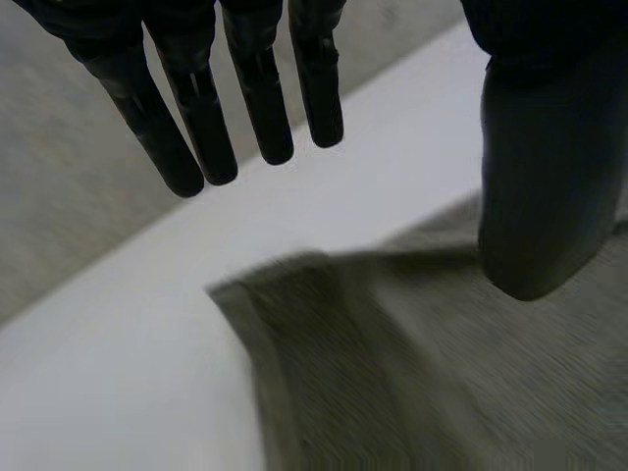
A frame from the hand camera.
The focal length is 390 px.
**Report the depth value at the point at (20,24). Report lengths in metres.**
0.421 m

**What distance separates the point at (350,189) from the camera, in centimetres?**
41.7 cm

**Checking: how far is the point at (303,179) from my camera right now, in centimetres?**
47.7 cm

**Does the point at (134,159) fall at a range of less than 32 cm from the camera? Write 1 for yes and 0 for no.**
0

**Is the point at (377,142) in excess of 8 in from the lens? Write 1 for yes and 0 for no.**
1

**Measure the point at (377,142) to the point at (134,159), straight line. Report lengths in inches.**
12.9 in

